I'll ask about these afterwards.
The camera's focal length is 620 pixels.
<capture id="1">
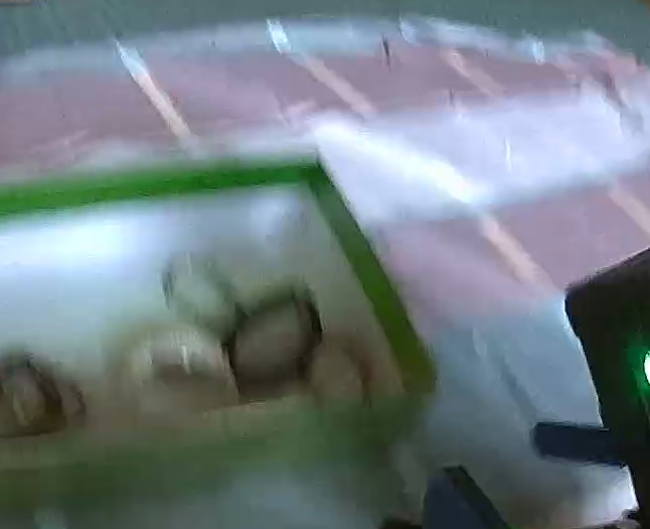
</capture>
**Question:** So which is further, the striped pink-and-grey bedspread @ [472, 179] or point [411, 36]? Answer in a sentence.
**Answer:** In this photo, of the striped pink-and-grey bedspread @ [472, 179] and point [411, 36], the more distant one is point [411, 36].

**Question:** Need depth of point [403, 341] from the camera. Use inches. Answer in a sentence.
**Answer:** Looking through the camera, point [403, 341] is about 13.8 in away.

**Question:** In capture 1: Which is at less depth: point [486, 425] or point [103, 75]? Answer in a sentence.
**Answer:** Of the two, point [486, 425] and point [103, 75], the one nearest the camera is point [486, 425].

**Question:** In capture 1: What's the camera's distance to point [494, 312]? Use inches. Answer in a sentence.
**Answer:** The distance from the camera to point [494, 312] comes out to 18.3 in.

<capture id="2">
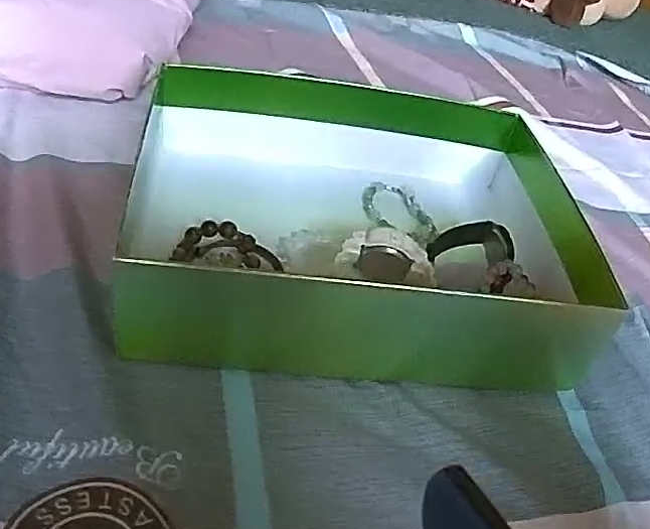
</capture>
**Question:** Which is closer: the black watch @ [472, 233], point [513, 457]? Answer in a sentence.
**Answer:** In the depth comparison of the black watch @ [472, 233] and point [513, 457], the closer one is point [513, 457].

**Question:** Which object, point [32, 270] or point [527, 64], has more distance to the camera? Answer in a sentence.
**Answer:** Of point [32, 270] and point [527, 64], the one sitting further away is point [527, 64].

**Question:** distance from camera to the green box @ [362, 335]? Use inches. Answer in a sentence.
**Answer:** The distance from the camera to the green box @ [362, 335] is 12.1 in.

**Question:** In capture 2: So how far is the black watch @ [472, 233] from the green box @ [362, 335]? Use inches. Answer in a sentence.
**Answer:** The Euclidean distance from the black watch @ [472, 233] to the green box @ [362, 335] measures 6.1 in.

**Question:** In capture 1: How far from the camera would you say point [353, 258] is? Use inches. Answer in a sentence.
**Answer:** Point [353, 258] has a depth from the camera of 15.9 in.

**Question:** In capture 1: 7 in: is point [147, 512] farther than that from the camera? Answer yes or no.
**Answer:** Yes.

